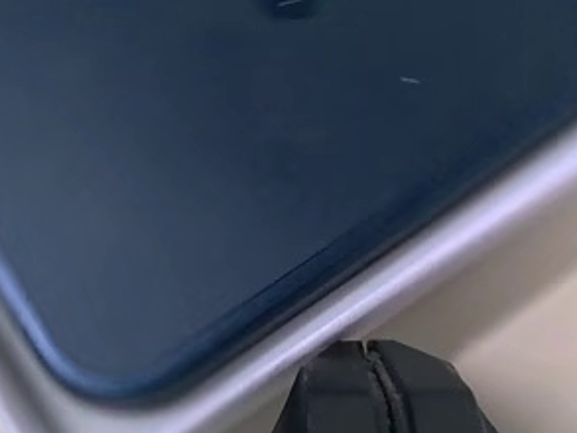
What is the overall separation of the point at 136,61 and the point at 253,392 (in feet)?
0.149

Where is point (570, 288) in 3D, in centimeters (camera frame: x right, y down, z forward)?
(4.0, 1.0, 10.9)

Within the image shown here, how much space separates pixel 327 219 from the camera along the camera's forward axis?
0.093 m

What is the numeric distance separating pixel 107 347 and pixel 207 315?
1.2cm

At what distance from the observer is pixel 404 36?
0.101 meters

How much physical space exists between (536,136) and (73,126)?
0.189 feet

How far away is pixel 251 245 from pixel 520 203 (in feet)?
0.109

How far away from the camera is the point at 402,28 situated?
0.102 metres

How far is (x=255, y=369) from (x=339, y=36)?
4.3 cm

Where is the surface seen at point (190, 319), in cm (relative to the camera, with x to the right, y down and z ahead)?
(-1.1, 1.2, 9.0)

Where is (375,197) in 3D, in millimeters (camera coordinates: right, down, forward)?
(10, -2, 94)

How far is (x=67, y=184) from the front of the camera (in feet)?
0.323

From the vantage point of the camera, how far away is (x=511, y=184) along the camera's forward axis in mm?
96

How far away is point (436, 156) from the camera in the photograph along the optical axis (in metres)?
0.095

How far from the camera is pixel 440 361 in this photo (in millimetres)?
82

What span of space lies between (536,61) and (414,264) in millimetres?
30

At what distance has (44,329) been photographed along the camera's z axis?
3.61 inches

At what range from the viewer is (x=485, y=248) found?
0.096m
